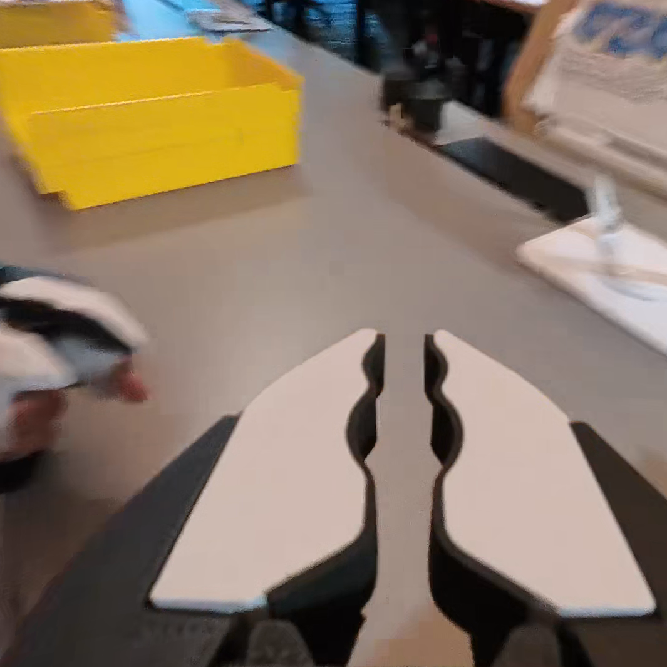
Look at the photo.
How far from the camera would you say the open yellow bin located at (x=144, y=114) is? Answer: 552mm
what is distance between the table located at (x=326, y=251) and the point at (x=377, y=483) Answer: 280mm
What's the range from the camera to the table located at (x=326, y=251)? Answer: 532mm
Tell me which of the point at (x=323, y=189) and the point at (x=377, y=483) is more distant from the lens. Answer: the point at (x=323, y=189)
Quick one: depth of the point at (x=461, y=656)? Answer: 238mm
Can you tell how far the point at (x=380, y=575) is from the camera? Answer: 273mm
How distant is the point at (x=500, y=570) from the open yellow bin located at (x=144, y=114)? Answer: 583mm
